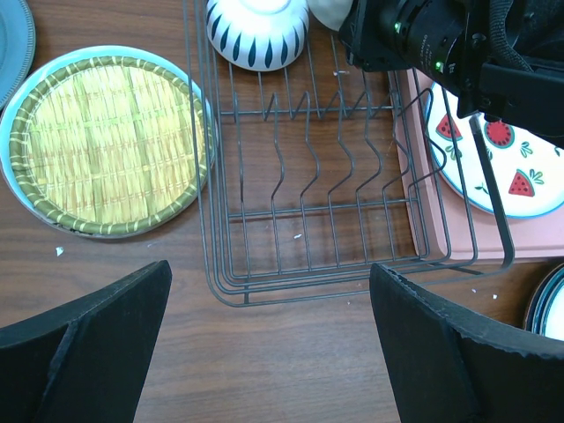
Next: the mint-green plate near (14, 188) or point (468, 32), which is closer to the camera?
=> Point (468, 32)
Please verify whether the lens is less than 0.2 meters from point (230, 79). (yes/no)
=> No
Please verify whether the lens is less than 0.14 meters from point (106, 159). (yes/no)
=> No
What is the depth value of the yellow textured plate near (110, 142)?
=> 0.336 meters
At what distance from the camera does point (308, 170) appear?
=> 0.384 meters
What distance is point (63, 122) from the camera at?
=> 0.327 meters
